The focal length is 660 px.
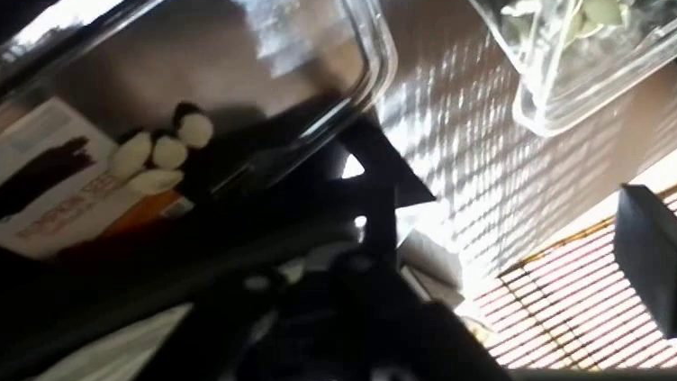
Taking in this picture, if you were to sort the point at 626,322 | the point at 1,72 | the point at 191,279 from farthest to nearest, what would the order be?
the point at 626,322 → the point at 191,279 → the point at 1,72

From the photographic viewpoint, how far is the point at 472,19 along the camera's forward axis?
29.4cm

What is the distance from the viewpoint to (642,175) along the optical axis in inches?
28.46

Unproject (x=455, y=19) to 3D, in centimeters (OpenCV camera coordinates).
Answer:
(5.2, -7.6, 28.7)

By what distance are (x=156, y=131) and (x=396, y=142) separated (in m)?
0.14

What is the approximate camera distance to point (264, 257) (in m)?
0.28

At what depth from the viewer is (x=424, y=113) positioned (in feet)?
1.09

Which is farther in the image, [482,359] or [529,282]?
[529,282]

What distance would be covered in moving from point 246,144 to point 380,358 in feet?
0.58

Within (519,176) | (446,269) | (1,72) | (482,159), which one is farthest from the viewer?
(446,269)

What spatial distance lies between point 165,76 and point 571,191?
1.544 ft

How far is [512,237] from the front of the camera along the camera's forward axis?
1.942 feet

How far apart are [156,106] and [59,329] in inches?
3.41

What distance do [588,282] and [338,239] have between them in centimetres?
108.0

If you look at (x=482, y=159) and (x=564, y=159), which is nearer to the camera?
(x=482, y=159)

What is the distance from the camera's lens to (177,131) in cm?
23.6

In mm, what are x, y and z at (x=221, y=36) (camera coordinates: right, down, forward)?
(-38, -50, 216)

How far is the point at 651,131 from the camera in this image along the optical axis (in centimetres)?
60.6

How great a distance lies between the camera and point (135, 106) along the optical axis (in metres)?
0.22

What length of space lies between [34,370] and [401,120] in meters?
0.19

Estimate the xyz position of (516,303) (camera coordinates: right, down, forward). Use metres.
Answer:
(0.328, 0.209, 1.211)

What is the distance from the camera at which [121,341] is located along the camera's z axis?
261 mm

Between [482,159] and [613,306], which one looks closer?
[482,159]
